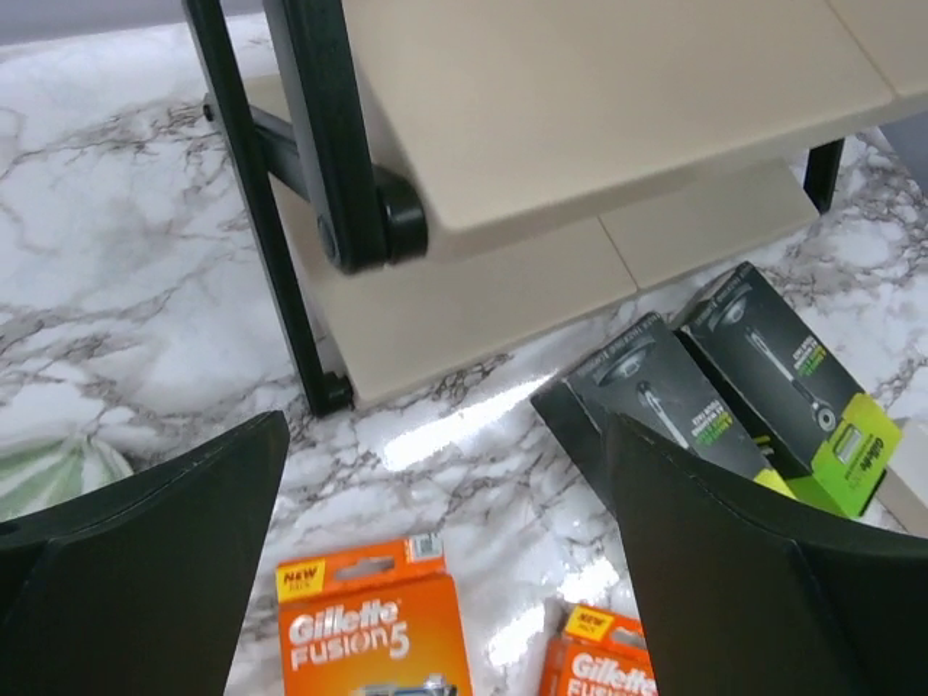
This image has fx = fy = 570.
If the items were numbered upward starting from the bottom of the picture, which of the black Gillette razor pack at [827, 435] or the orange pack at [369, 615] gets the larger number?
The black Gillette razor pack
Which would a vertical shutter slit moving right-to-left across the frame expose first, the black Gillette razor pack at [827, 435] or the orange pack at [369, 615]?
The black Gillette razor pack
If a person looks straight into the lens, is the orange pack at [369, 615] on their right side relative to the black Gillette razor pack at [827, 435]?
Yes
